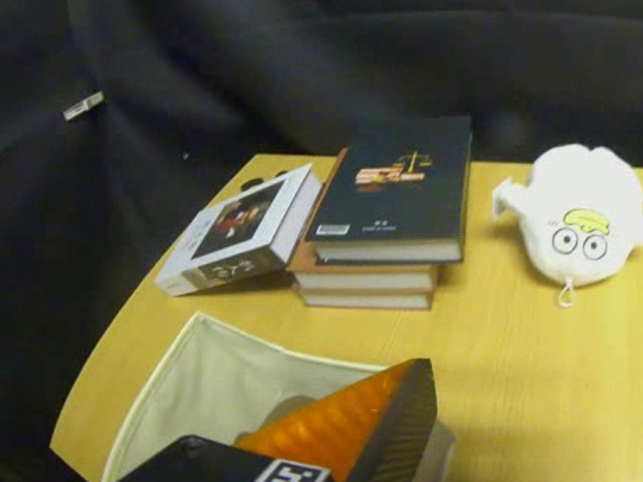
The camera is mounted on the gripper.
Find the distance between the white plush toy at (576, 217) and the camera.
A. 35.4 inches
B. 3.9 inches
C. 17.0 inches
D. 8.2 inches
C. 17.0 inches

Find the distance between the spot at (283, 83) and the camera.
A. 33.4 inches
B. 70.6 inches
A. 33.4 inches

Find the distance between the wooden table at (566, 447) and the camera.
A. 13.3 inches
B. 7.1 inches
A. 13.3 inches

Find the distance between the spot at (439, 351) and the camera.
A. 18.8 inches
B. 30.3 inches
A. 18.8 inches

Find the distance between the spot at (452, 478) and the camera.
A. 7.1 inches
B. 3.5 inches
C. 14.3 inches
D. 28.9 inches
C. 14.3 inches

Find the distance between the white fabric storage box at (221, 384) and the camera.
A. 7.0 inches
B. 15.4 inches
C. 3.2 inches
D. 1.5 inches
B. 15.4 inches

